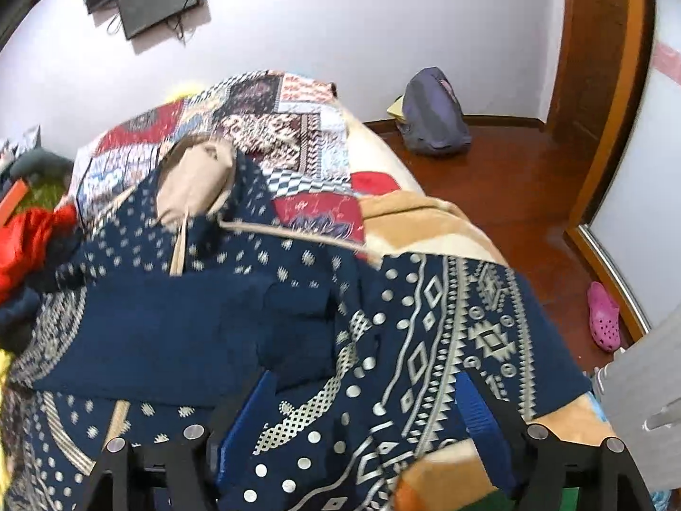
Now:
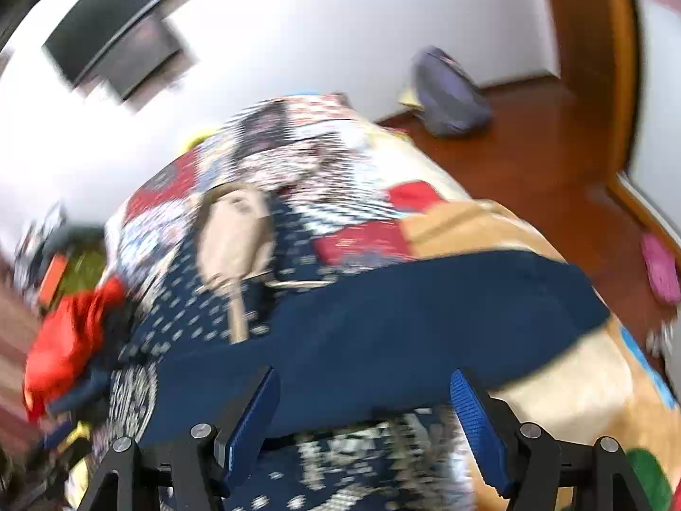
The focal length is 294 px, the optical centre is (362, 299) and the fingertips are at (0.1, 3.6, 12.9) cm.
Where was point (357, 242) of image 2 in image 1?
[311, 207]
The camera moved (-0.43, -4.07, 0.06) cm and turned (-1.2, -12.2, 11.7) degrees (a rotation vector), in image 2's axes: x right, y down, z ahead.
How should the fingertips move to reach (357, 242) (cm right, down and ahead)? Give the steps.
Match in image 1: (311, 207)
Lens distortion: too large to triangulate
Estimated depth ≈ 32.3 cm
Right of the camera = (x − centre x) × depth / focal length = (357 − 362) × 32.3 / 294 = -0.5 cm
Down from the camera = (y − centre y) × depth / focal length = (242 − 299) × 32.3 / 294 = -6.3 cm
From the fingertips = (right, down, depth) − fingertips = (-0.5, -6.3, 32.3) − (0.1, 3.6, 12.9) = (-0.6, -9.9, 19.4) cm
Between the fingers? no
